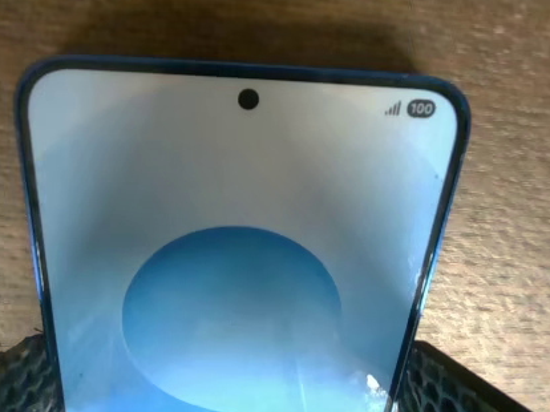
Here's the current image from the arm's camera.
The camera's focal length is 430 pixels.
distance from fingertips to the phone at <239, 184> (cm):
4.4
